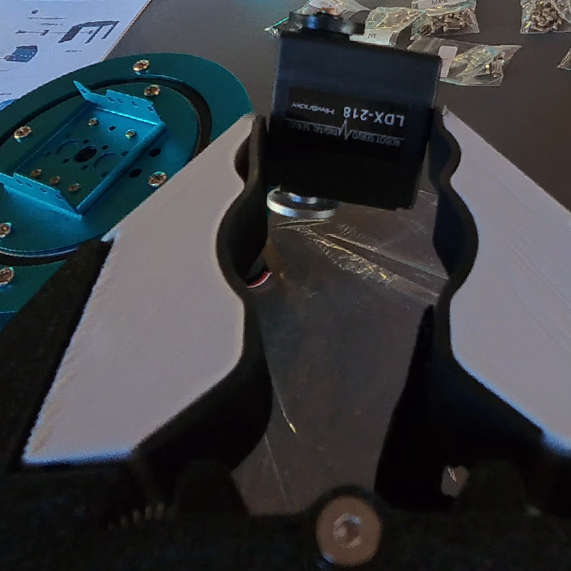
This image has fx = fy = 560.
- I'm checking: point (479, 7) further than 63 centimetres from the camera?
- no
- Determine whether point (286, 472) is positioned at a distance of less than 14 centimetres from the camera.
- no
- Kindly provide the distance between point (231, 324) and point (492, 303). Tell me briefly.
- The distance is about 3.7 centimetres.
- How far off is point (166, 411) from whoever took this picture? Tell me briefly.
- Approximately 7.3 centimetres.
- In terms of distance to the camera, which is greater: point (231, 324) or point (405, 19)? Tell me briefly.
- Point (405, 19), by depth.
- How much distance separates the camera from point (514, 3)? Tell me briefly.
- It's roughly 29.9 centimetres from the lens.
